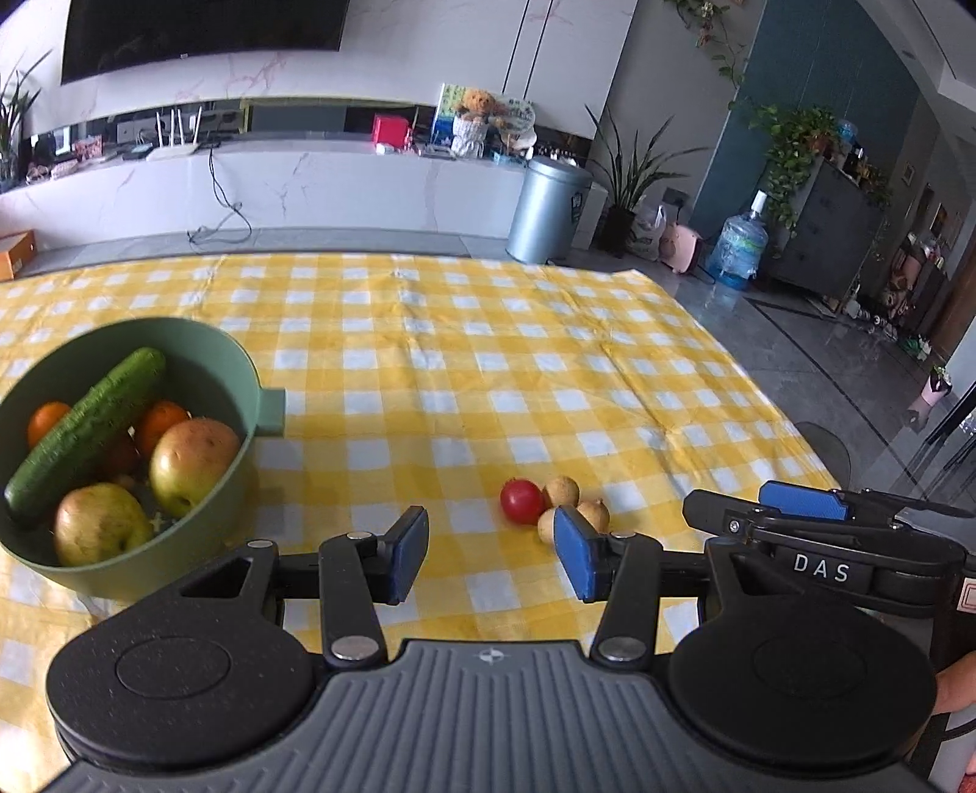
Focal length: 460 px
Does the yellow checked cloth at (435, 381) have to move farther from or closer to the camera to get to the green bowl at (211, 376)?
closer
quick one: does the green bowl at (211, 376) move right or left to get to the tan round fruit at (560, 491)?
right
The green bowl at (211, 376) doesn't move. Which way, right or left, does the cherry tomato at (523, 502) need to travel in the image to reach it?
left
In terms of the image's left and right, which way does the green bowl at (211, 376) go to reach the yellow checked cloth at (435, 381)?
right
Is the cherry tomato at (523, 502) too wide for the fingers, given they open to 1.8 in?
no
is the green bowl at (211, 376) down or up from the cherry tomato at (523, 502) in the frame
up
